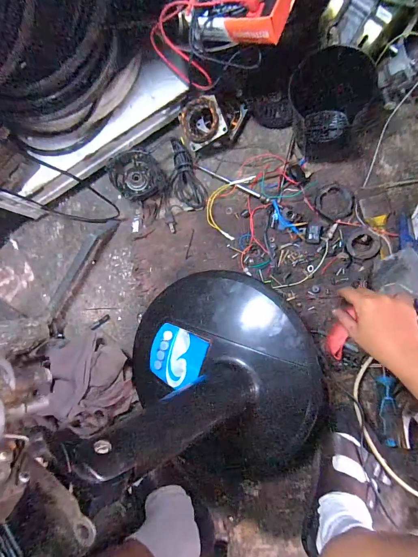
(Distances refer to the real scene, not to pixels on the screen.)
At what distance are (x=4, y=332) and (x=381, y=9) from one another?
725 millimetres

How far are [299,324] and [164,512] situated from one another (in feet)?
1.209

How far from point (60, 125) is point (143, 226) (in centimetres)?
21.0

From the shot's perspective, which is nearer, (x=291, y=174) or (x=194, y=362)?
(x=194, y=362)

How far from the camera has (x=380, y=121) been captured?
528mm

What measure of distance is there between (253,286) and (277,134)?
0.306 metres

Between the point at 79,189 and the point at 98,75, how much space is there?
0.245 meters

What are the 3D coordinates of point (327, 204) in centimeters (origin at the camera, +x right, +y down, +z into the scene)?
(21.2, -13.3, 55.5)

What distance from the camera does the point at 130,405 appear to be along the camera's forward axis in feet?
1.875

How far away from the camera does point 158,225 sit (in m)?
0.595

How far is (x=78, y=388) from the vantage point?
520mm

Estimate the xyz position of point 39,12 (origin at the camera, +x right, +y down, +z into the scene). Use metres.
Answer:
(-0.202, -0.318, 0.370)

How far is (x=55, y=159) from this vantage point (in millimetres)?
541

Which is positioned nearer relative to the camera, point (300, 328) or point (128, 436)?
point (300, 328)

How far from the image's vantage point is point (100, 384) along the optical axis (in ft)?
1.738

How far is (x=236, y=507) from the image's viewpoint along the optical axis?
22.17 inches

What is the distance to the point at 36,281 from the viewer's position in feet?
2.090

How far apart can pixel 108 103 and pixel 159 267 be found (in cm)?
28.6

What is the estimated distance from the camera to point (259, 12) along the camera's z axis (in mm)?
366

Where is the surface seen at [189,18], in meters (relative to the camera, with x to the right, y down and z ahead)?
(-0.025, -0.335, 0.400)

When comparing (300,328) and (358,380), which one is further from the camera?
(358,380)
